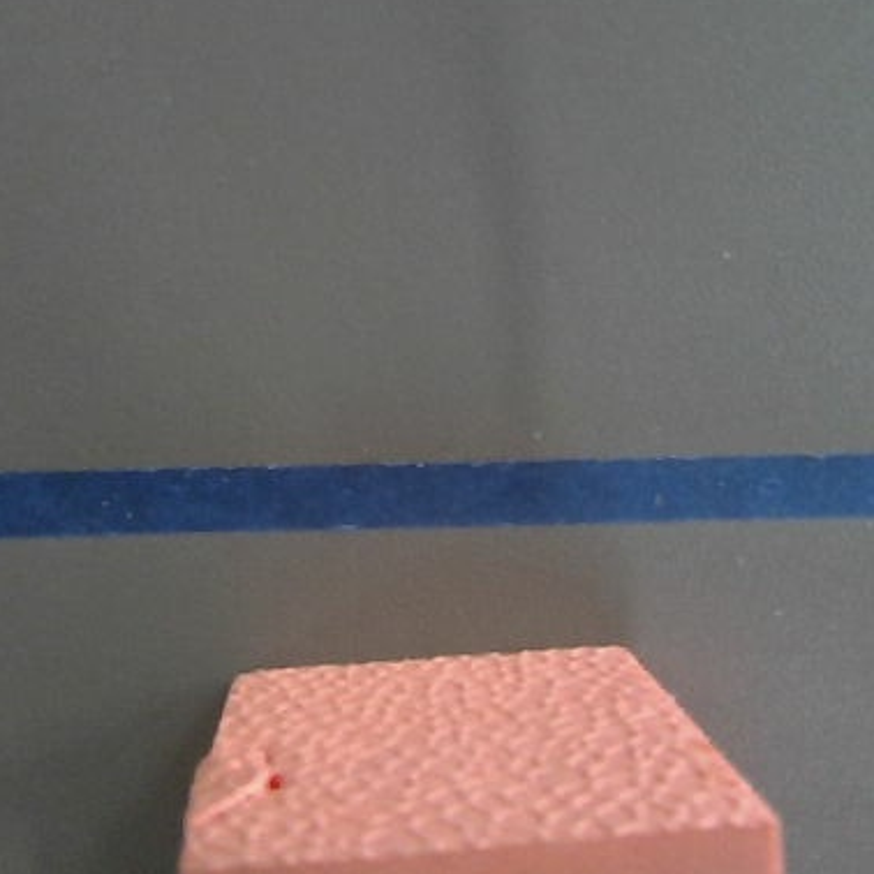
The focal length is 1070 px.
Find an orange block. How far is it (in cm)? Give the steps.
Location: (498, 782)
Endpoints: (197, 779), (741, 779)
Apparent size = 741 − 197 = 544 px
Physical size ≈ 6.1 cm
Depth = focal length × physical size / apparent size = 1070 × 6.1 / 544 = 12.0 cm
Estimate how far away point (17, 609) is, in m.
0.160
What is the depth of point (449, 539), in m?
0.163
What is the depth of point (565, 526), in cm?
16.4
